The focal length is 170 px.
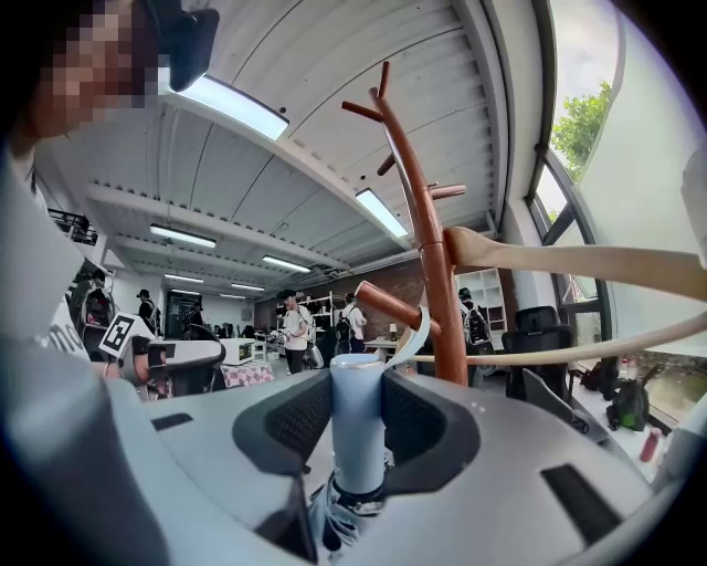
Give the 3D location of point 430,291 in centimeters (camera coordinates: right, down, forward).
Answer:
(7.7, 0.4, 16.3)

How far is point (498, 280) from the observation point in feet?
7.983

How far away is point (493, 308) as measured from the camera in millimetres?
2452

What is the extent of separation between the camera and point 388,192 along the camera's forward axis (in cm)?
219.8

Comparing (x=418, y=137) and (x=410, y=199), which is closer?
(x=410, y=199)

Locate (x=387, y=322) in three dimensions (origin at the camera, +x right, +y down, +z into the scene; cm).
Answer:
(77.4, 84.9, 401.1)

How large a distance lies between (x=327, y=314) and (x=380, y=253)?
2190 mm

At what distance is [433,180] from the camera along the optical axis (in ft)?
6.341

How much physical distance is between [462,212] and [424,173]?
1303mm

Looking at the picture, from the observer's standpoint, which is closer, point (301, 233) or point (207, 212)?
point (207, 212)

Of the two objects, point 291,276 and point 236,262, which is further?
point 291,276

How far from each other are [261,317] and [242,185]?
565.6 centimetres

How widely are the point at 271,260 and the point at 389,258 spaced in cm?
265.1

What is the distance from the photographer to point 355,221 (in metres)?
2.910

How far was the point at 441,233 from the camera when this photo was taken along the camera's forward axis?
0.551 ft

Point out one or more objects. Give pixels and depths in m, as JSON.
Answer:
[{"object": "coat stand", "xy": [425, 221], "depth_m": 0.173}]

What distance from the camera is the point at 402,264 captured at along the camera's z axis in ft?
12.936

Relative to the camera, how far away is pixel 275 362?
5.024 m
